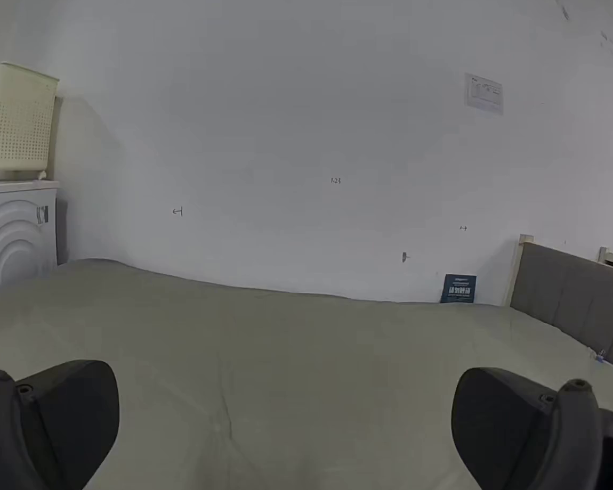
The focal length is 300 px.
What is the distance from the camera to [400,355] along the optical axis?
30.60 inches

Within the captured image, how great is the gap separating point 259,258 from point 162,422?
85.9 centimetres

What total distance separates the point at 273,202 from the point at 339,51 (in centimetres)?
70.5

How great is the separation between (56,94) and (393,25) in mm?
1696

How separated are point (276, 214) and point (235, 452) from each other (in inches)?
36.75

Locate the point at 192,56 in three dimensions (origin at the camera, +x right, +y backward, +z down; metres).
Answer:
(-0.484, -1.072, -0.809)

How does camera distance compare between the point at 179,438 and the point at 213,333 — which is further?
the point at 213,333

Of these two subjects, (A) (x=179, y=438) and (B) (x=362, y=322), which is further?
(B) (x=362, y=322)

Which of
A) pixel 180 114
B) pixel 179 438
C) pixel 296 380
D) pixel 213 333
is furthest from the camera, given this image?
pixel 180 114

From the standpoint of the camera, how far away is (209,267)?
124.0 centimetres

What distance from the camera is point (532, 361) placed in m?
0.702

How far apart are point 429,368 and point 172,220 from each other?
1.099 meters

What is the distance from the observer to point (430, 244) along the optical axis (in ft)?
4.148

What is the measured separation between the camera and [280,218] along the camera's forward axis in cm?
121.6

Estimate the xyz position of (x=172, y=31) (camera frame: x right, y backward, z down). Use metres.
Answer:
(-0.591, -1.039, -0.957)

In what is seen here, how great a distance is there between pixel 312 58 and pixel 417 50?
18.77 inches

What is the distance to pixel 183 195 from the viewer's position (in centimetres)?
118.6

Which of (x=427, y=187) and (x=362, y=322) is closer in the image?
(x=362, y=322)

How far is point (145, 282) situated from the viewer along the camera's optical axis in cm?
103.6

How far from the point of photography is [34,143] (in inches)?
36.52

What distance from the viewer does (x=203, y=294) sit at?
3.387 ft

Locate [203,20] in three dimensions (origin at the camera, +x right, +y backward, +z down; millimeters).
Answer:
(-446, -1037, -991)

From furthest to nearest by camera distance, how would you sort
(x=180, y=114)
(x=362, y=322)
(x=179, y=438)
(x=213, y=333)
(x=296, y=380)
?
(x=180, y=114)
(x=362, y=322)
(x=213, y=333)
(x=296, y=380)
(x=179, y=438)
